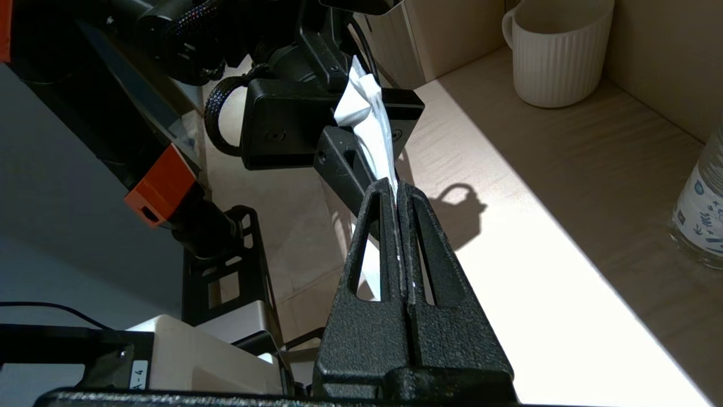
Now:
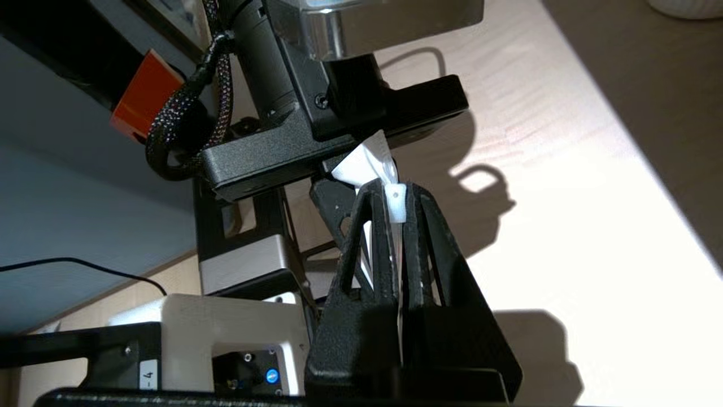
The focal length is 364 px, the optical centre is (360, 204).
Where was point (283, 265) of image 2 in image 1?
[263, 328]
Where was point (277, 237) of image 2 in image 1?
[258, 303]
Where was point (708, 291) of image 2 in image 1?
[582, 277]
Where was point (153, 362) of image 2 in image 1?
[145, 362]
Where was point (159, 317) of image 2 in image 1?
[153, 329]
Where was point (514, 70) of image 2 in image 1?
[440, 145]
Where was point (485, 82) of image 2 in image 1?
[420, 154]
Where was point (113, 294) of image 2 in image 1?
out of view
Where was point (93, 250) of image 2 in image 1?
hidden
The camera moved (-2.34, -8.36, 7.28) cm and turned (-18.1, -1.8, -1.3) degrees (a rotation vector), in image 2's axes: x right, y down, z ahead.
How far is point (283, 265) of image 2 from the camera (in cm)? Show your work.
In image 1: (263, 328)
Lens distortion: small
Without the rotation = (263, 328) rotated by (18.1, 1.8, 1.3) degrees = (279, 206)
Parallax in y = 206 − 265 = -59 px
Pixels from centre = 206 − 204 = 2 px
Depth = (focal length × move down − pixels from centre × move ahead) ÷ parallax = (364 × (-8.36) − 2 × 7.28) ÷ (-59) = (-3043.04 − 14.56) ÷ (-59) = -3057.6 ÷ (-59) = 51.8 cm
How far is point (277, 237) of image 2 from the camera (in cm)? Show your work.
In image 1: (258, 303)
Lens distortion: small
Without the rotation = (258, 303) rotated by (18.1, 1.8, 1.3) degrees = (273, 183)
Parallax in y = 183 − 237 = -54 px
Pixels from centre = 183 − 204 = -21 px
Depth = (focal length × move down − pixels from centre × move ahead) ÷ parallax = (364 × (-8.36) − (-21) × 7.28) ÷ (-54) = (-3043.04 − (-152.88)) ÷ (-54) = -2890.16 ÷ (-54) = 53.5 cm
